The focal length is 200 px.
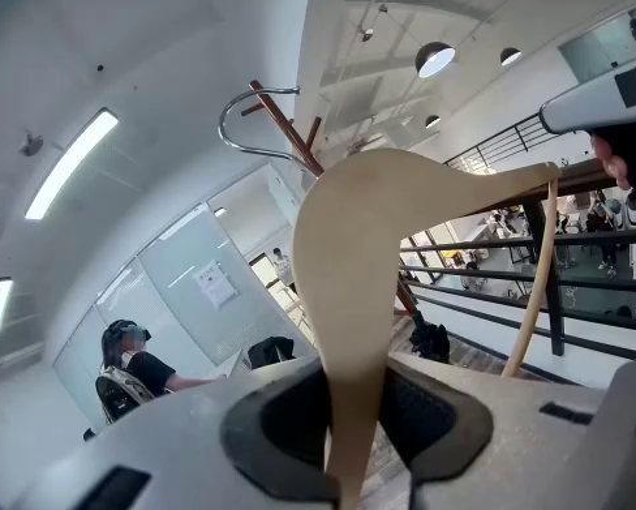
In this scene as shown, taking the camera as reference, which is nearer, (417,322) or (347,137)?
(417,322)

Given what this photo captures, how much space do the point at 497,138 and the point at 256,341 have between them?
315.43 inches

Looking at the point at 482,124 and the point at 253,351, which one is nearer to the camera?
the point at 253,351

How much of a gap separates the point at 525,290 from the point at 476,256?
3151 millimetres

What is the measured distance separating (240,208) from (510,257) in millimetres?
8053

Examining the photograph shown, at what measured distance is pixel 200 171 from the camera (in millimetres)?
2242

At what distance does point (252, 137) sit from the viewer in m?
2.315

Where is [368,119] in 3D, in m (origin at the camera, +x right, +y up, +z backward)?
(1.279, 3.784, -4.714)

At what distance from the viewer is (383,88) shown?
12.201 ft

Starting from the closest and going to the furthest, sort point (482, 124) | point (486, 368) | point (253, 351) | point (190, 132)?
point (486, 368) < point (253, 351) < point (190, 132) < point (482, 124)

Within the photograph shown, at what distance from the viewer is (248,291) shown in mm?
2375

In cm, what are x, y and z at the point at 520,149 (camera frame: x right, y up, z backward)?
(576.3, 320.3, -352.7)

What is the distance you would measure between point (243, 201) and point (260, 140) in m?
2.572

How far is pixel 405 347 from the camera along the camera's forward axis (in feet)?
5.096

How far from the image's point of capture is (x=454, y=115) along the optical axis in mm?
5001

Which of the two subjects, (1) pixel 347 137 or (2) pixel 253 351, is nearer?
(2) pixel 253 351

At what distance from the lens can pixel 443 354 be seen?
1.664 ft

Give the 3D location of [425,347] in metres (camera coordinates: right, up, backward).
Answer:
(0.343, -0.306, -0.545)

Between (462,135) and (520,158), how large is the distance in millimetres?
2222

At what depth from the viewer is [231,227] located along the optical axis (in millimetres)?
4727

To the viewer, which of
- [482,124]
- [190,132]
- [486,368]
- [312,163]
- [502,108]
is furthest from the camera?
[482,124]

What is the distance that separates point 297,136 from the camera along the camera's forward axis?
540 millimetres

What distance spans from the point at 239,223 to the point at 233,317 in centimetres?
301.7
